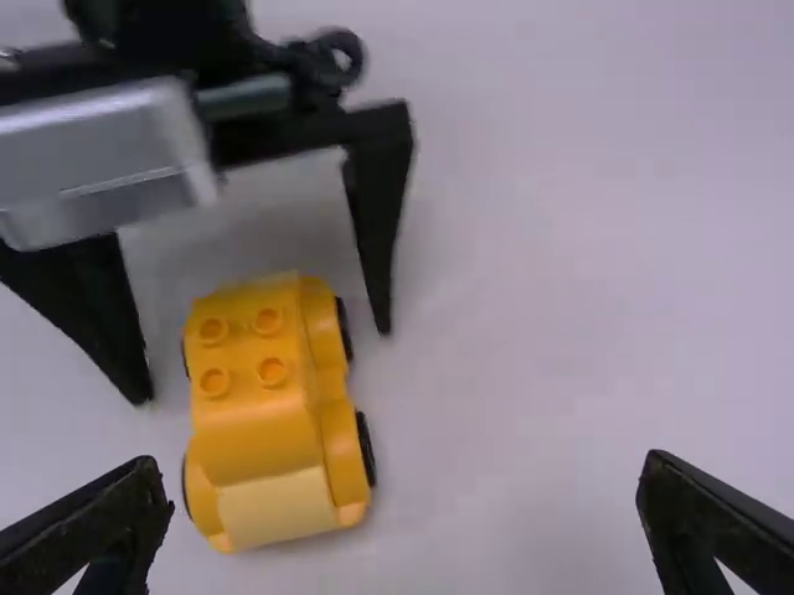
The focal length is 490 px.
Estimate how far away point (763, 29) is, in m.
0.307
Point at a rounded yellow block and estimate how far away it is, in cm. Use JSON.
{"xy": [277, 467], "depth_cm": 14.4}
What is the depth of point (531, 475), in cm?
17.9
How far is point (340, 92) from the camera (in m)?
0.155
